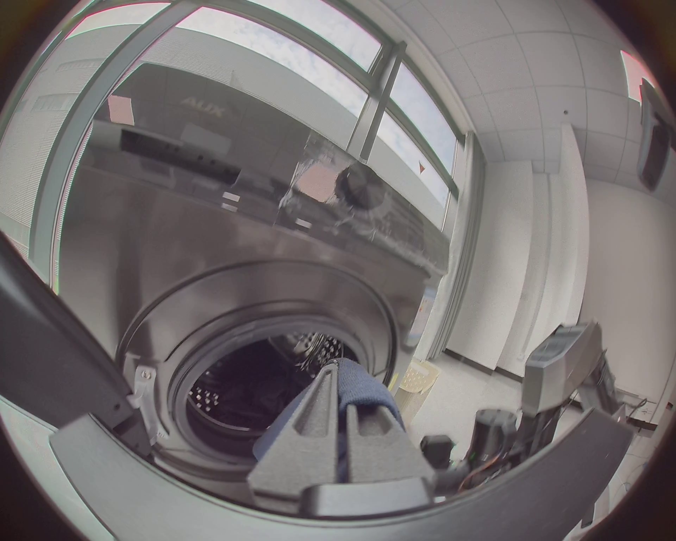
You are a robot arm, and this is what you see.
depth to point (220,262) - 15cm
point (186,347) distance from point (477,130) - 297cm
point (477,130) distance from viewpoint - 156cm
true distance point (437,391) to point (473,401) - 34cm
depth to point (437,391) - 115cm
